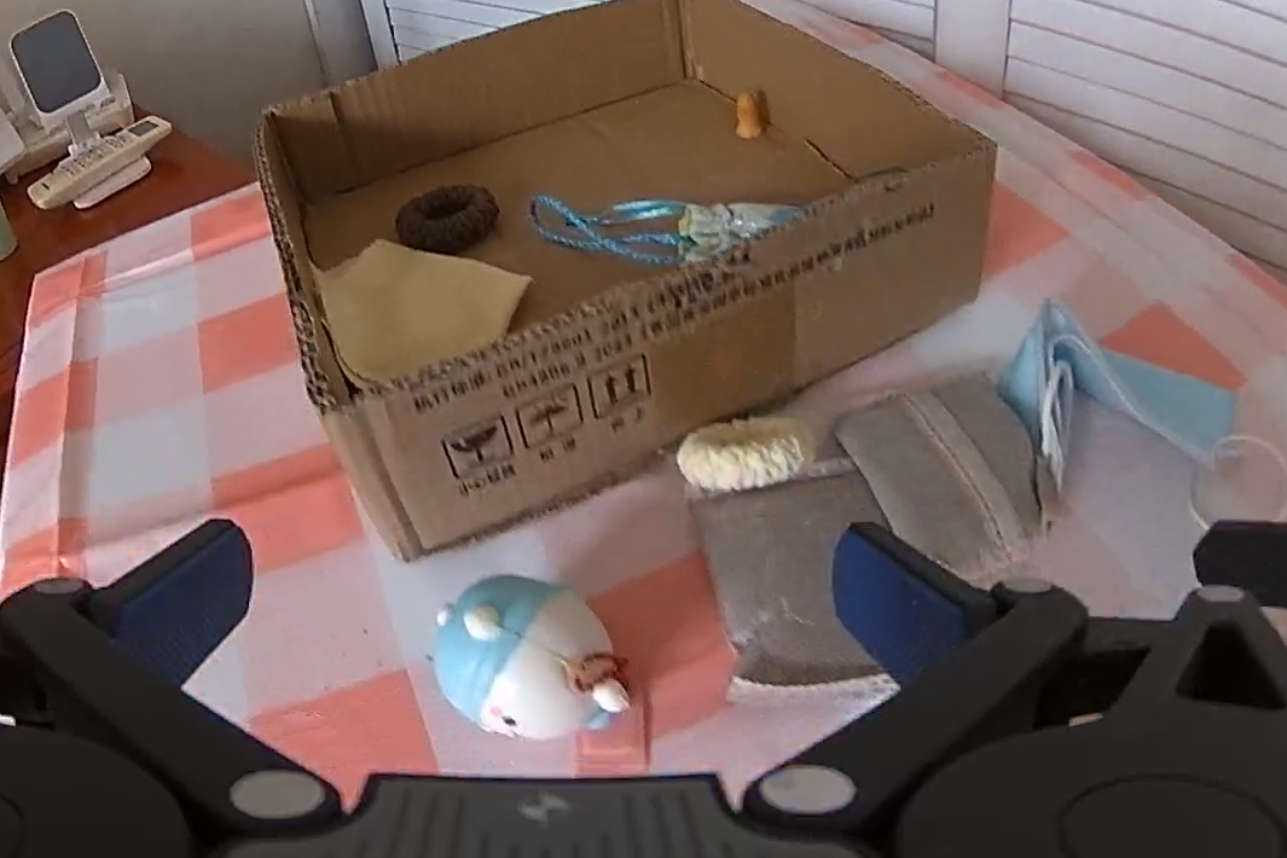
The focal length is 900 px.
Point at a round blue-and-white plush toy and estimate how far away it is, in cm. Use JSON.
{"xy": [522, 658], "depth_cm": 21.4}
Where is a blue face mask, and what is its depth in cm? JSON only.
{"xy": [1059, 358], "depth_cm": 26.7}
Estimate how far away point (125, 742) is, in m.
0.06
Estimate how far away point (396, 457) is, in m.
0.26
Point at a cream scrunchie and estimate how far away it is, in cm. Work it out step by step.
Location: (764, 451)
Edges: (678, 465), (814, 442)
Size in pixels = √((814 - 678)² + (465 - 442)²) = 138 px
Real size ≈ 4.4 cm
Distance from the camera = focal length × real size / size in pixels = 900 × 4.4 / 138 = 28.7 cm
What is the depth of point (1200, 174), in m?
0.42
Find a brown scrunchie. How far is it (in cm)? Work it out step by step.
Location: (447, 216)
Edges: (395, 219), (496, 219)
Size in pixels = 496 - 395 = 101 px
Real size ≈ 4.5 cm
Distance from the camera = focal length × real size / size in pixels = 900 × 4.5 / 101 = 40.1 cm
